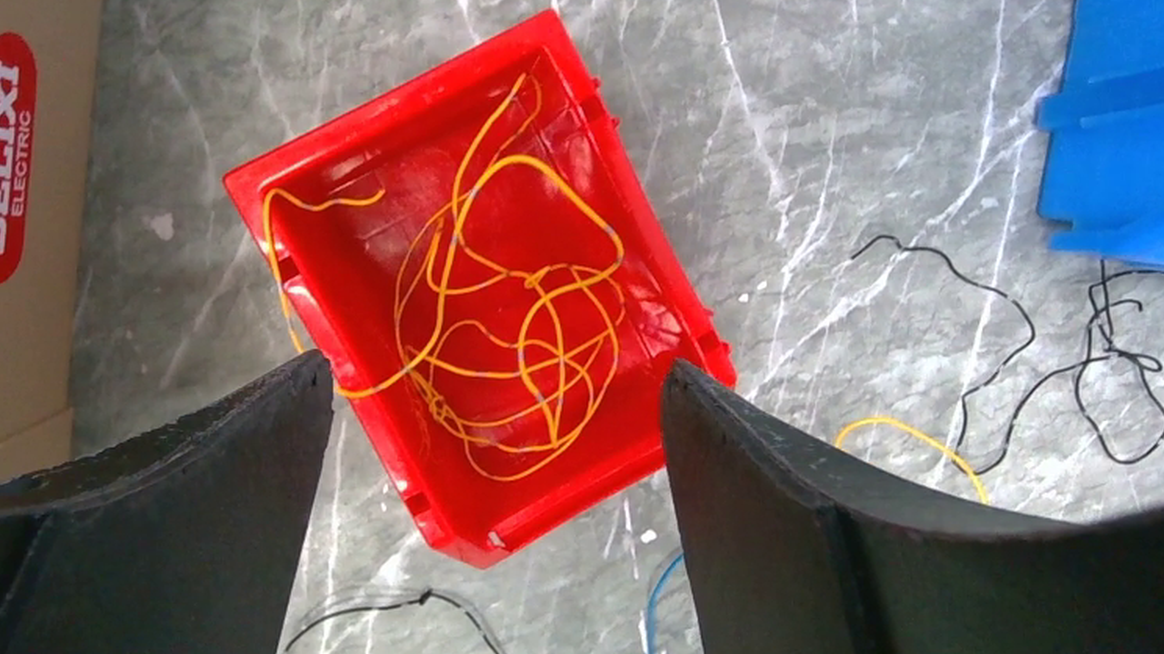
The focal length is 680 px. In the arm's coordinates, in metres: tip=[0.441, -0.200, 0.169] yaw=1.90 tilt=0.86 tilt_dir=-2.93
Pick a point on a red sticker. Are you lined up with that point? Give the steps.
Red sticker: at (11, 66)
Spot straight below the gripper: (463, 318)
Error right in the image ≈ -0.144 m
Error up in the image ≈ 0.083 m
Image right, in the arm's axes = (cos(yaw), sin(yaw)) = (cos(1.90), sin(1.90)) = (-0.323, 0.946)
Image up, in the arm's axes = (-sin(yaw), cos(yaw)) = (-0.946, -0.323)
Move = error right * image right + error up * image up = -0.144 * (-0.323, 0.946) + 0.083 * (-0.946, -0.323) = (-0.032, -0.163) m
New position = tip + move = (0.441, -0.200) + (-0.032, -0.163) = (0.409, -0.363) m
Length of the move = sqrt((-0.032)^2 + (-0.163)^2) = 0.166 m
Lined up (within 0.02 m)? 0.166 >= 0.02, so no
